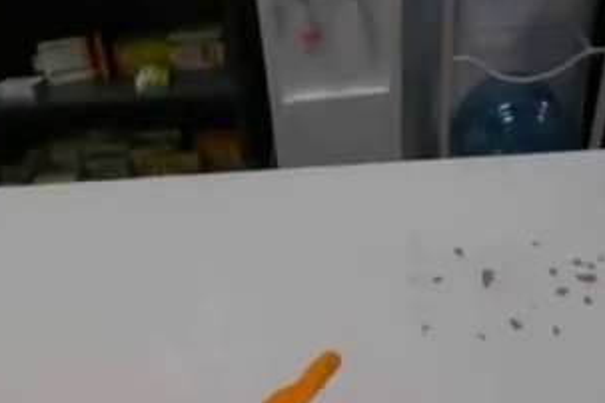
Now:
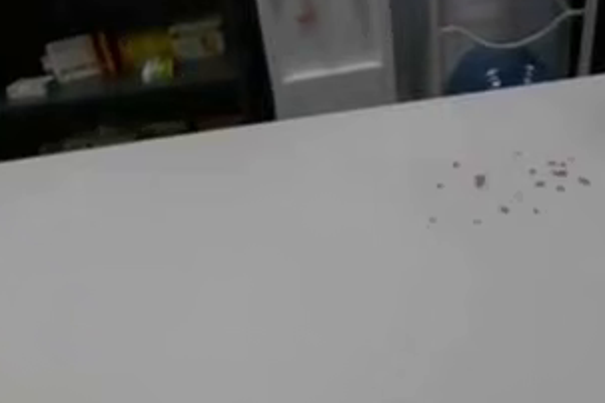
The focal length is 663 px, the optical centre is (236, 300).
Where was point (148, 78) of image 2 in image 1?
[142, 87]
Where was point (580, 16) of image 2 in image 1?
[601, 55]
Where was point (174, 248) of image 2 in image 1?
[110, 332]
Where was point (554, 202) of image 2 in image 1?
[577, 318]
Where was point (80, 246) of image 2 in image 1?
[2, 316]
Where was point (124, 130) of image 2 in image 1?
[116, 138]
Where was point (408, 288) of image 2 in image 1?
out of view
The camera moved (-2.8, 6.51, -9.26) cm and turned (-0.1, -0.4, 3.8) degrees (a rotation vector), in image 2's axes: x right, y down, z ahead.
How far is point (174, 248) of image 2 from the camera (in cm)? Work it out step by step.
Same point in image 1: (110, 332)
Lens distortion: small
With the camera's turn undone = (110, 332) rotated by (0.1, 0.4, -3.8) degrees = (117, 339)
Shift in y = 339 - 248 = 91 px
Pixels from centre = 339 - 300 = 39 px
Depth = (focal length × move down - pixels from centre × move ahead) / shift = (663 × 6.51 - 39 × (-9.26)) / 91 = (4316.13 - (-361.14)) / 91 = 4677.27 / 91 = 51.4 cm
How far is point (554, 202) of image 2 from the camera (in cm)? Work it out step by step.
Same point in image 1: (577, 318)
Lens distortion: small
With the camera's turn undone = (577, 318) rotated by (0.1, 0.4, -3.8) degrees = (583, 294)
Shift in y = 294 - 202 = 92 px
Pixels from centre = 294 - 300 = -6 px
Depth = (focal length × move down - pixels from centre × move ahead) / shift = (663 × 6.51 - (-6) × (-9.26)) / 92 = (4316.13 - 55.56) / 92 = 4260.57 / 92 = 46.3 cm
